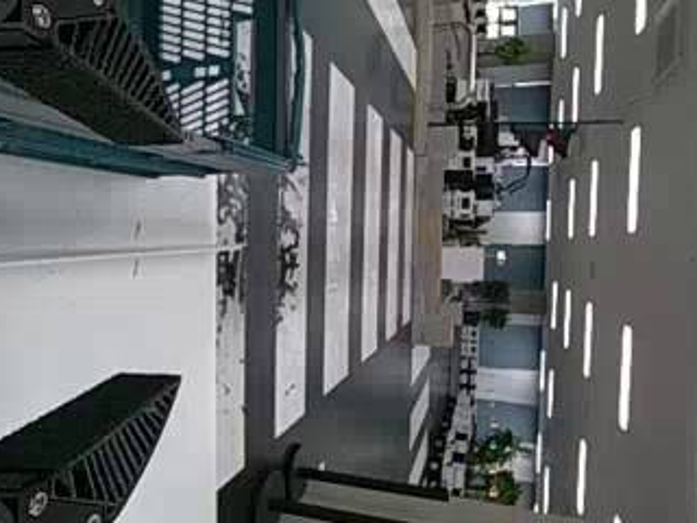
does the surface at [626, 55] sit further than 20 m away from the lens
Return a boolean.
false
distance from camera to the surface at [234, 463]? A rough figure will do.
about 2.1 m
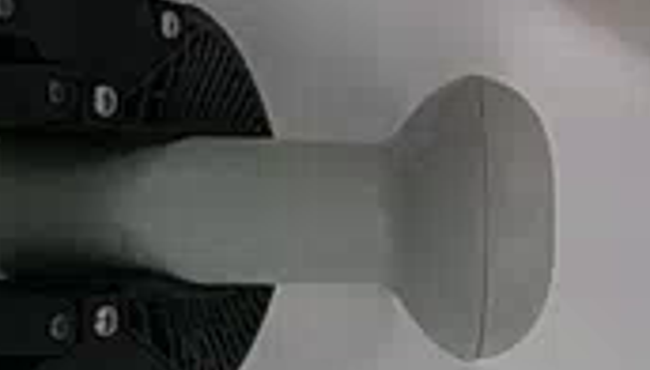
does the surface at [572, 322] sit further than 0.2 m away from the lens
Return a boolean.
true
distance from camera to the surface at [576, 213]? A rough figure will do.
about 0.3 m
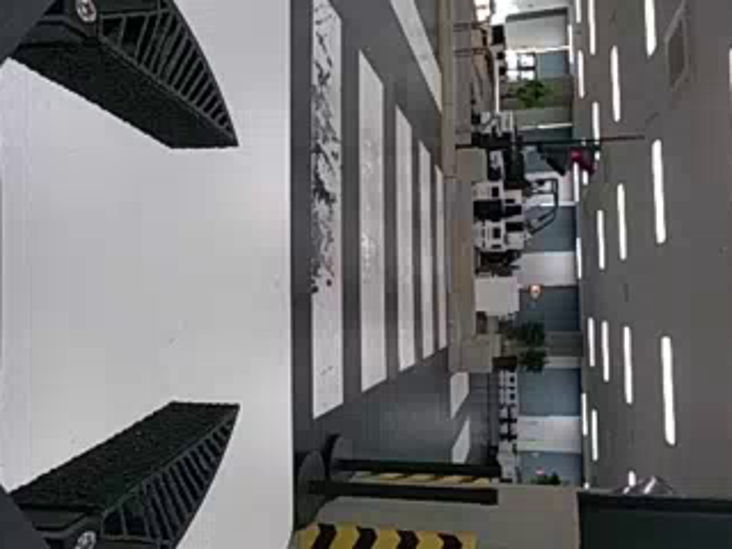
does the surface at [316, 152] sit further than 5 m away from the lens
Return a boolean.
false
distance from camera to the surface at [239, 470]? A rough figure will do.
about 0.5 m
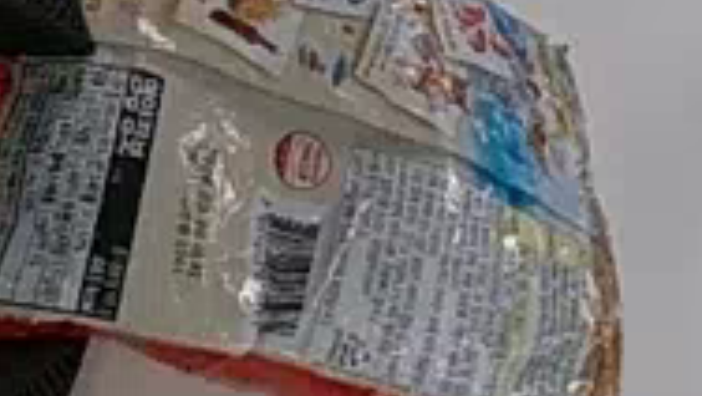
does the surface at [700, 394] sit further than 0.7 m away from the lens
Return a boolean.
false
distance from camera to the surface at [677, 319]? A rough figure will do.
about 0.4 m
